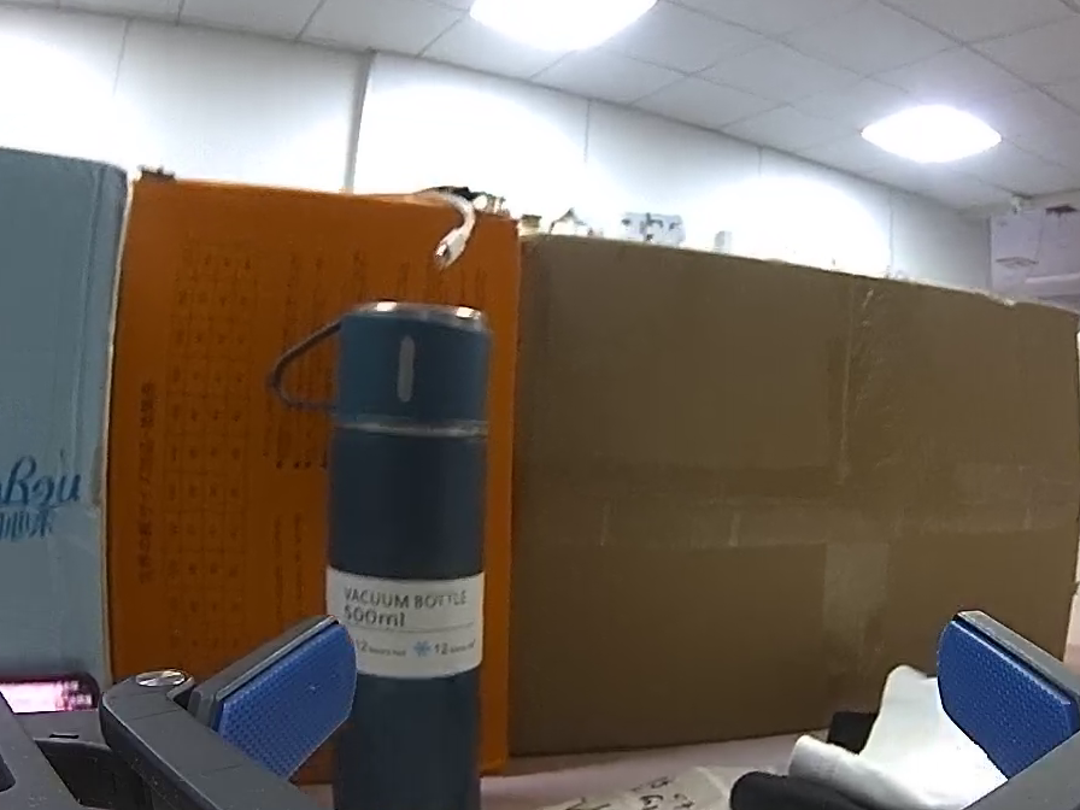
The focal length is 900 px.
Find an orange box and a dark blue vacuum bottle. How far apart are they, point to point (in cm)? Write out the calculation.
Orange box: at (215, 474), depth: about 36.2 cm
Dark blue vacuum bottle: at (409, 397), depth: about 33.3 cm
Offset across the image: about 10.6 cm
Depth offset = 36.2 - 33.3 = 2.9 cm
Straight-line distance = sqrt(offset across the image^2 + depth offset^2) = sqrt(10.6^2 + 2.9^2) = 11.0 cm
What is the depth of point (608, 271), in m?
0.469
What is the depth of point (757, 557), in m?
0.498
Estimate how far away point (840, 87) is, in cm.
417.0
